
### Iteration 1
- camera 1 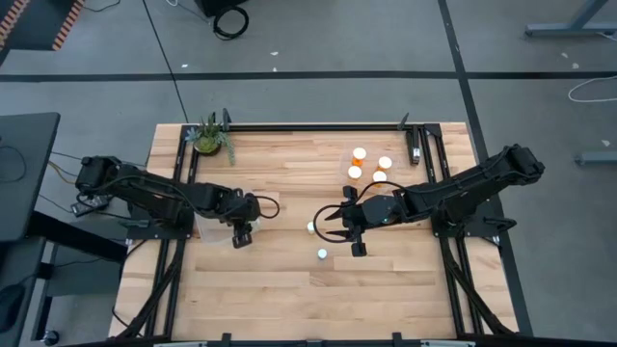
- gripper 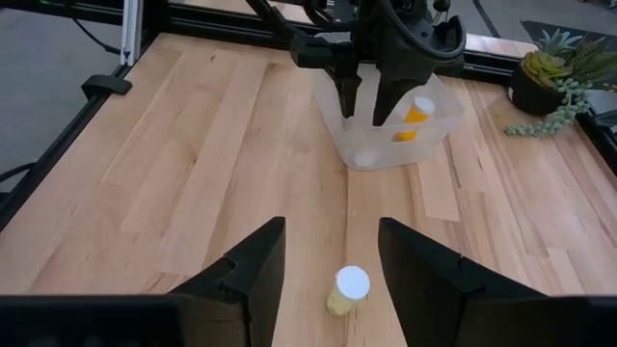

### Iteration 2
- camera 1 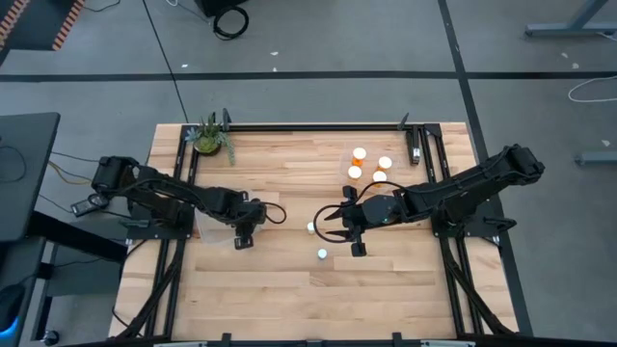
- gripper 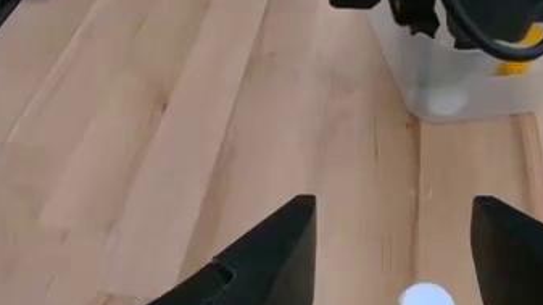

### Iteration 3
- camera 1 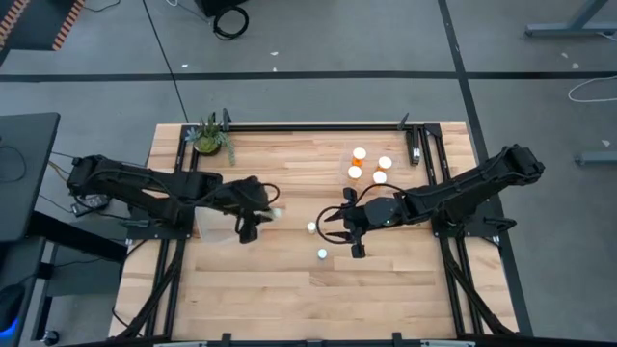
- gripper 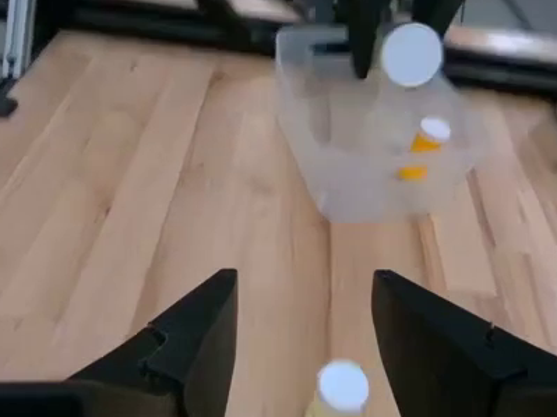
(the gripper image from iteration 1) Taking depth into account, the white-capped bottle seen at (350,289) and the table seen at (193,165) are 23.5 centimeters apart.
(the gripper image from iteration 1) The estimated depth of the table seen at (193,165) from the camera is 37.0 centimeters.
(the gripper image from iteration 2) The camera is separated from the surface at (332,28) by 44.0 centimeters.
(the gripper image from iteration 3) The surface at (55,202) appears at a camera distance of 36.7 centimeters.
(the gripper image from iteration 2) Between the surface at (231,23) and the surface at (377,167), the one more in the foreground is the surface at (377,167).
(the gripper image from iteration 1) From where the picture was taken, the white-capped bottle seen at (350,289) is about 23.8 centimeters away.
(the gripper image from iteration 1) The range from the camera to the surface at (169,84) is 45.6 centimeters.
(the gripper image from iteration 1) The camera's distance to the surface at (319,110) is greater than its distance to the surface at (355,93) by 11.8 centimeters.
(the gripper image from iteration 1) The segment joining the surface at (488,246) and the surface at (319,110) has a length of 27.7 centimeters.
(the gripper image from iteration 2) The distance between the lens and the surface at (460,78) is 33.8 centimeters.
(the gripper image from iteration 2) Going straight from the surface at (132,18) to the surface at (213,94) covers 10.8 centimeters.
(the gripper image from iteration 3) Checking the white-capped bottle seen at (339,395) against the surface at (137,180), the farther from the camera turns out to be the surface at (137,180).
